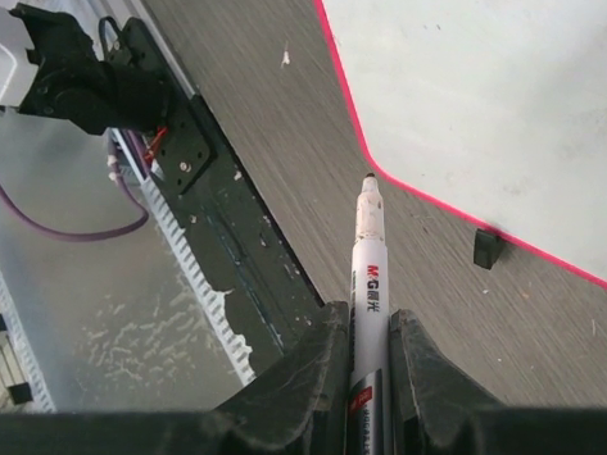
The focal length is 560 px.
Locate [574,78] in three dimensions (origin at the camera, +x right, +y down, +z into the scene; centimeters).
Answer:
(11.3, -6.2, 22.1)

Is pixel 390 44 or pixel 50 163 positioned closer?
pixel 390 44

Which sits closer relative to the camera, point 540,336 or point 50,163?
point 540,336

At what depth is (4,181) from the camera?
0.854m

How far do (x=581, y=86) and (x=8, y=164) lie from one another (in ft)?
2.676

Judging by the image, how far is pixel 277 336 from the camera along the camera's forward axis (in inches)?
20.20

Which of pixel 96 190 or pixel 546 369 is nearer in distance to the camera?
pixel 546 369

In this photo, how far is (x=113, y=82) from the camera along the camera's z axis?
536 millimetres

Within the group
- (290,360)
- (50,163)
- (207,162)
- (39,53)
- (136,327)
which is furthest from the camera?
(50,163)

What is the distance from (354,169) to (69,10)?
1.543ft

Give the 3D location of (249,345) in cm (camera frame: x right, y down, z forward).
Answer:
(-4.9, 11.3, 53.5)

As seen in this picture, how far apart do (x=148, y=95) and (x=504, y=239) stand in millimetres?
381

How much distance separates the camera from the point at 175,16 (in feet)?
1.972

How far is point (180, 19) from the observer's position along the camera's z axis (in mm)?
597

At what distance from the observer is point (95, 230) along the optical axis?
704mm

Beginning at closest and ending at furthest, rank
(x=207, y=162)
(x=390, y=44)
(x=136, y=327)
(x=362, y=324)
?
(x=362, y=324) → (x=390, y=44) → (x=207, y=162) → (x=136, y=327)

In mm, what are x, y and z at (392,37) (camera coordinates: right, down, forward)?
(47, -98, 289)

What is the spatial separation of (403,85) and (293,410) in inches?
10.25

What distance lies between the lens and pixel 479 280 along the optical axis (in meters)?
0.385

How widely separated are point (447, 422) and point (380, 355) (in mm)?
55

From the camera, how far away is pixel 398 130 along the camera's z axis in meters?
0.350

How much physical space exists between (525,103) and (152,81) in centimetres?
42.1

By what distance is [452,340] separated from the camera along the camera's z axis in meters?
0.399
